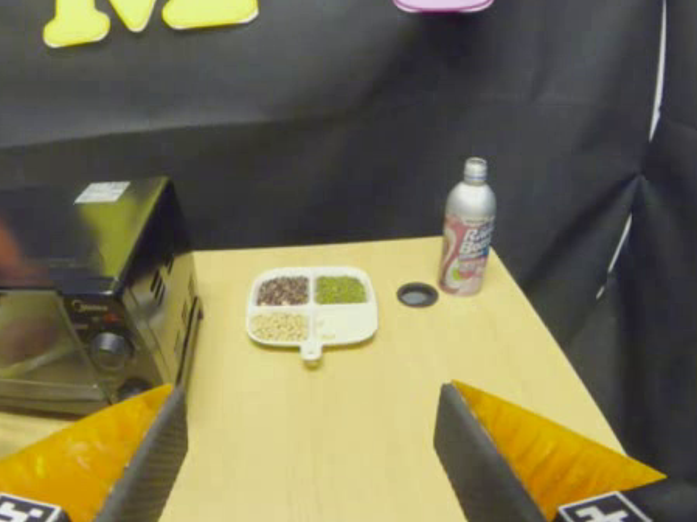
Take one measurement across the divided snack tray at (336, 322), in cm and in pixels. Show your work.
True span ≈ 16.2 cm
Opposite edges: (246, 313), (377, 313)
Apparent span = 377 - 246 = 131 px
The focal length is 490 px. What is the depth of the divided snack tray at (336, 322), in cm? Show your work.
Depth = focal length · true span / apparent span = 490 · 16.2 / 131 = 60.6 cm
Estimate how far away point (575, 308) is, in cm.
93.7
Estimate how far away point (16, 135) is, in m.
0.71
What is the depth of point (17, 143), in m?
0.72
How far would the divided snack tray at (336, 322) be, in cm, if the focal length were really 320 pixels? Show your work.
Depth = focal length · true span / apparent span = 320 · 16.2 / 131 = 39.6 cm
